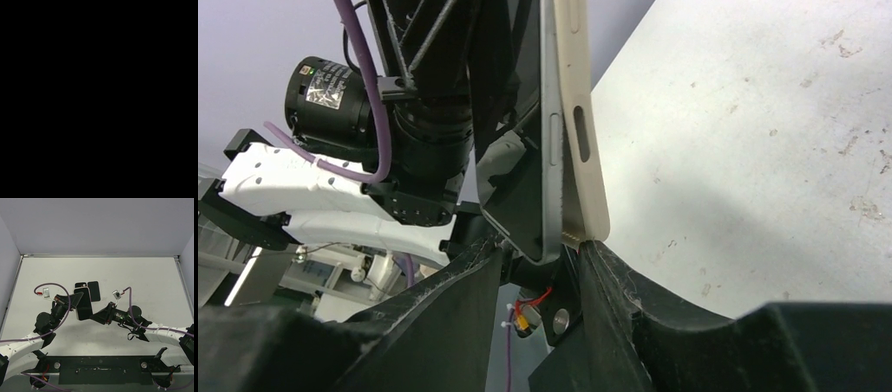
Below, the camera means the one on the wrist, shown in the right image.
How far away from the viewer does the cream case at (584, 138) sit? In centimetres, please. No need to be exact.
12 centimetres
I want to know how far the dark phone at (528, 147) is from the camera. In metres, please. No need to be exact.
0.13 metres
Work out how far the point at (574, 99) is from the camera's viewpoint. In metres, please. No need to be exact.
0.12 metres
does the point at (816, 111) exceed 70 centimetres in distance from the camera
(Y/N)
N
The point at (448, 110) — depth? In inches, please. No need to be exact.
9 inches
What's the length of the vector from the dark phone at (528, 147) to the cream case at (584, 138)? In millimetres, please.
20 millimetres
